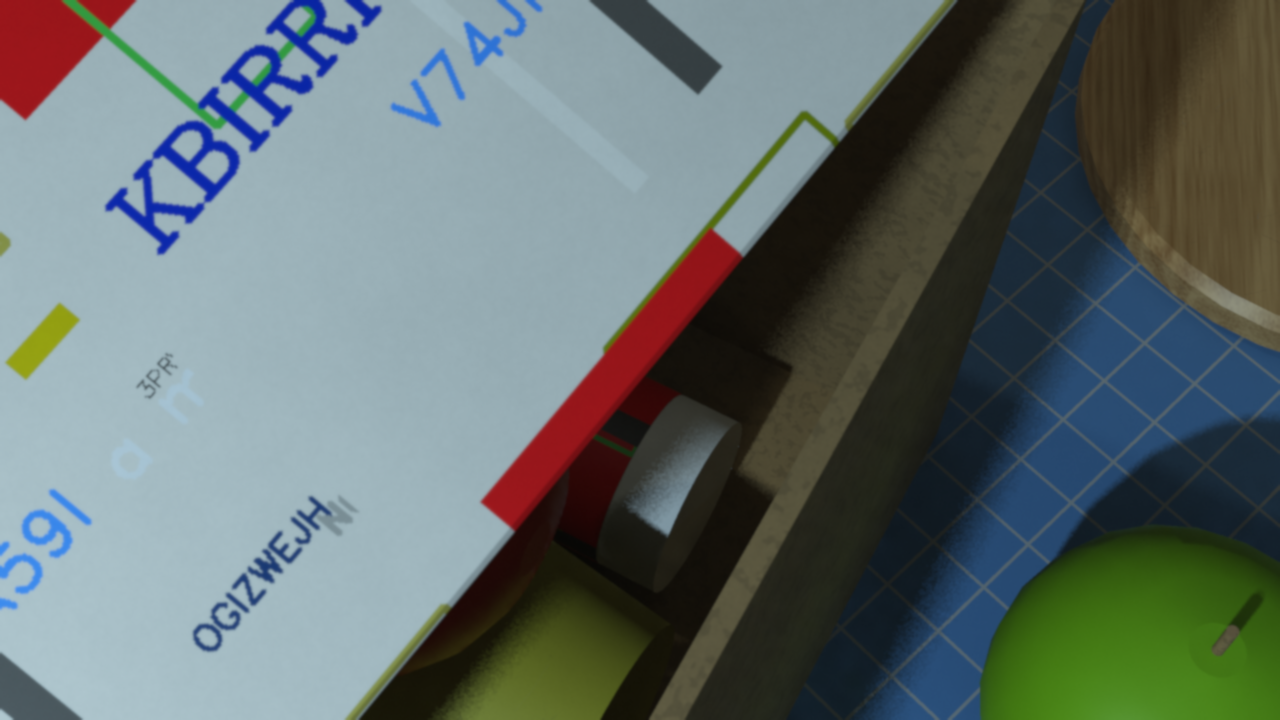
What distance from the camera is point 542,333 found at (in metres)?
0.237

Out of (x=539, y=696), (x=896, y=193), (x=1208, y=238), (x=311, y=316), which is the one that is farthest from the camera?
(x=1208, y=238)

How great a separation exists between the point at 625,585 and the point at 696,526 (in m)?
0.023

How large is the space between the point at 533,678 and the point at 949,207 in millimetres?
125

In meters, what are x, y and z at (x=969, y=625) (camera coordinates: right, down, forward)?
(0.079, 0.064, 0.452)

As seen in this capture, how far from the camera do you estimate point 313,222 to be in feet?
0.766

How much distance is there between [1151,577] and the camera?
1.256ft

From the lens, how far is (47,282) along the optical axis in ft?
0.749

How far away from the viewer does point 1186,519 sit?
1.531ft

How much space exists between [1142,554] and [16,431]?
0.801 feet

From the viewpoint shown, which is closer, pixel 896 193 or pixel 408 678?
pixel 408 678

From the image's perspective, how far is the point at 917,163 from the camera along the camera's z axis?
15.21 inches

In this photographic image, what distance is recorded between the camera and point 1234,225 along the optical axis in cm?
49.4

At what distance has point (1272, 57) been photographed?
52.2 cm

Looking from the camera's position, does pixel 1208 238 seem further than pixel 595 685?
Yes

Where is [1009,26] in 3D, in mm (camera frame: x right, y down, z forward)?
(67, -61, 341)

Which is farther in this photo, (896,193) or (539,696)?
(896,193)

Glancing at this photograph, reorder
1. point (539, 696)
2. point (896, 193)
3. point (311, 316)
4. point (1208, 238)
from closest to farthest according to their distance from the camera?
point (311, 316) → point (539, 696) → point (896, 193) → point (1208, 238)

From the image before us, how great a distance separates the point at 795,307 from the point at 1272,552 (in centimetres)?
13.3

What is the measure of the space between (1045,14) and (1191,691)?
0.136 m

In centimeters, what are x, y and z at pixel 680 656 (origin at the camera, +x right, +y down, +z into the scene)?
(1.0, 7.0, 44.3)

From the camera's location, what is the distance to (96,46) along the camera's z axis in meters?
0.231

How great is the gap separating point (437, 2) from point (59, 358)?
6.5 centimetres
